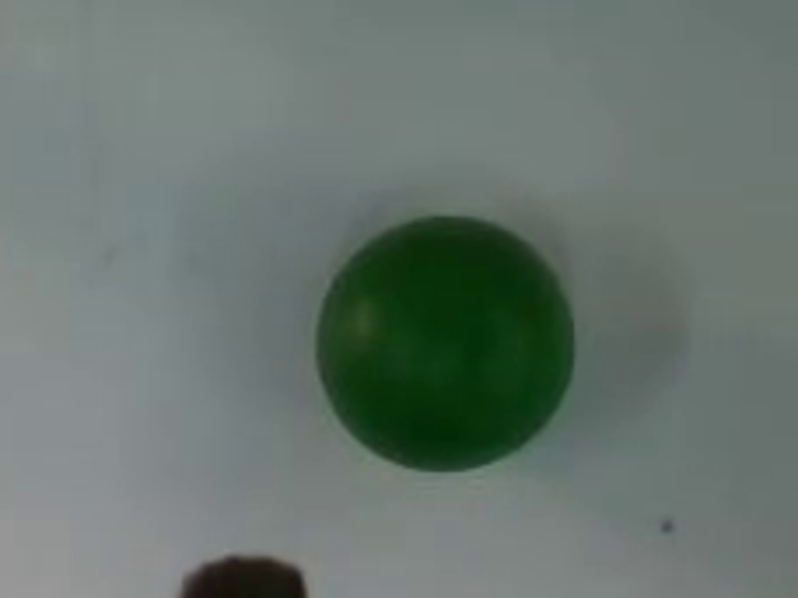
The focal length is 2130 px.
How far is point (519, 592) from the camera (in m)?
0.376
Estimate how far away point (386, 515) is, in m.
0.380
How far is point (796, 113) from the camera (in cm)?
39.7
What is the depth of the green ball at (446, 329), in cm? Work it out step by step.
True size ≈ 4.2 cm
Opposite edges: (446, 218), (446, 470)
Apparent size = 470 - 218 = 252 px
Depth = focal length × true size / apparent size = 2130 × 4.2 / 252 = 35.5 cm
